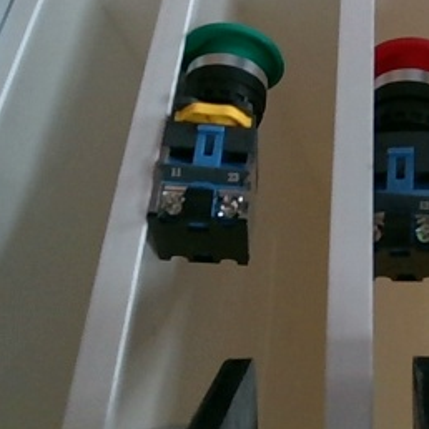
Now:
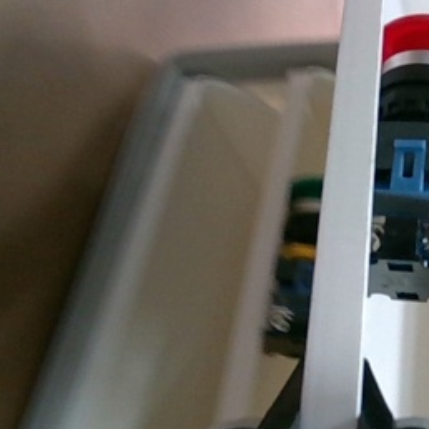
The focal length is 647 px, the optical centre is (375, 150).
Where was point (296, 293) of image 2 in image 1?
[196, 163]
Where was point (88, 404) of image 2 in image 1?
out of view
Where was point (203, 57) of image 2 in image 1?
out of view
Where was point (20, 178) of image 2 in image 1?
out of view
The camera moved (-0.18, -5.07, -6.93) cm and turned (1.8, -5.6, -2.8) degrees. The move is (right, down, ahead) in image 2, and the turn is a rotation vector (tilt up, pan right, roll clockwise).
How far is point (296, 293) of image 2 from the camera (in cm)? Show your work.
Same point in image 1: (196, 163)
Lens distortion: small
Without the rotation = (196, 163) rotated by (-1.8, 5.6, 2.8) degrees = (261, 176)
Disparity in y = 176 − 293 = -117 px
Pixels from centre = 176 − 150 = 26 px
Depth = (focal length × move down − pixels from centre × move ahead) ÷ disparity = (647 × (-5.07) − 26 × (-6.93)) ÷ (-117) = (-3280.29 − (-180.18)) ÷ (-117) = -3100.11 ÷ (-117) = 26.5 cm
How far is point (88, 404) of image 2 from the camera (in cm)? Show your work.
Same point in image 1: out of view, so can't triangulate
Depth ≈ 26.6 cm
